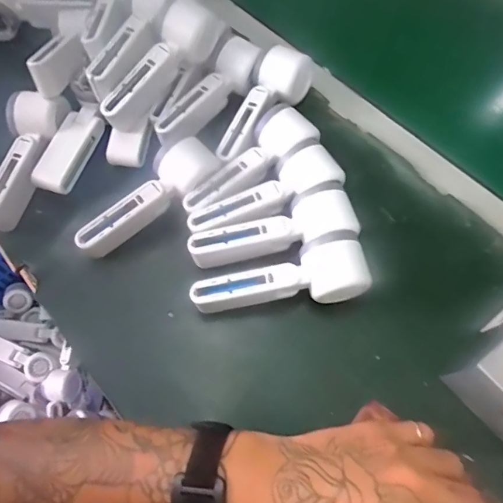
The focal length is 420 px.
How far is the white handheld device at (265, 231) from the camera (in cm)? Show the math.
Edges: (187, 247), (355, 213)
Real size ≈ 17.2 cm
Size in the image = sqrt((355 - 187)^2 + (247 - 213)^2) = 171 px
Depth = focal length * real size / size in the image = 420 * 17.2 / 171 = 42.2 cm
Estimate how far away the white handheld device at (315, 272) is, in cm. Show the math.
Edges: (194, 305), (367, 263)
Real size ≈ 16.8 cm
Size in the image = sqrt((367 - 194)^2 + (305 - 263)^2) = 178 px
Depth = focal length * real size / size in the image = 420 * 16.8 / 178 = 39.6 cm
